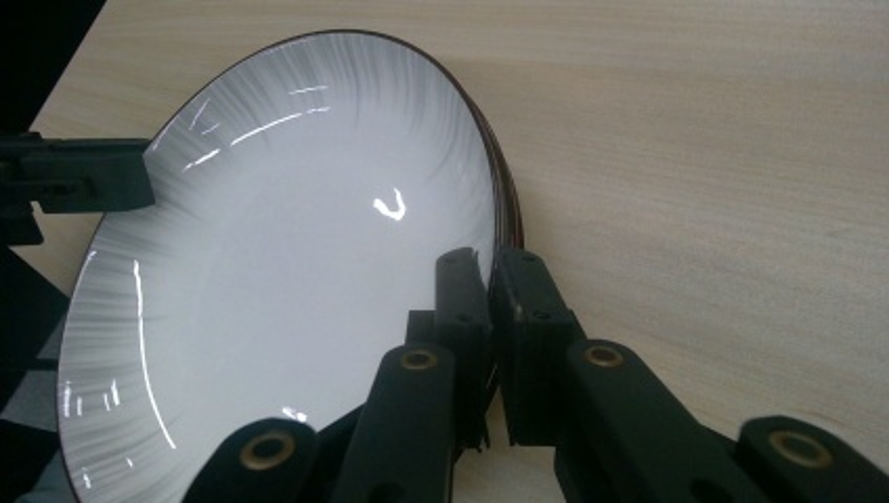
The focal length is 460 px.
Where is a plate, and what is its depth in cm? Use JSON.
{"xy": [328, 172], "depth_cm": 19.2}
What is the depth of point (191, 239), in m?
0.207
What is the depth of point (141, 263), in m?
0.203
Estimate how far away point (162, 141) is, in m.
0.200
